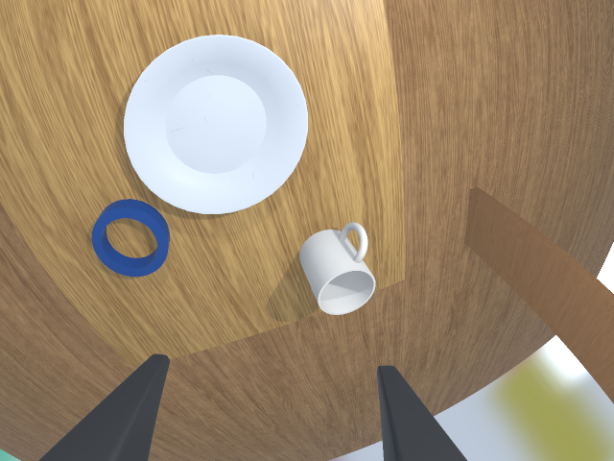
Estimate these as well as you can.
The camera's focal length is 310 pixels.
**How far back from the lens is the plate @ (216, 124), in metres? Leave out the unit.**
0.316

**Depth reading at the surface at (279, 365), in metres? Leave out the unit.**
1.762

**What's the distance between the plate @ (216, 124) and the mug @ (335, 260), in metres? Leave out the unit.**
0.216

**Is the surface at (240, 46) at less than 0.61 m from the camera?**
Yes.

